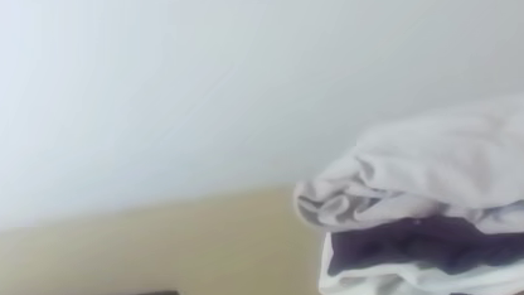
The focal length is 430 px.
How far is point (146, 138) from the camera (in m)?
0.77
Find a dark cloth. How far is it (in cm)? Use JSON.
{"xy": [444, 243], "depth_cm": 30.0}
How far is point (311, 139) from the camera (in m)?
0.75
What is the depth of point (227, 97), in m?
0.73
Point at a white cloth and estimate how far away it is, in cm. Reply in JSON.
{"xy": [506, 163], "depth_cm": 28.2}
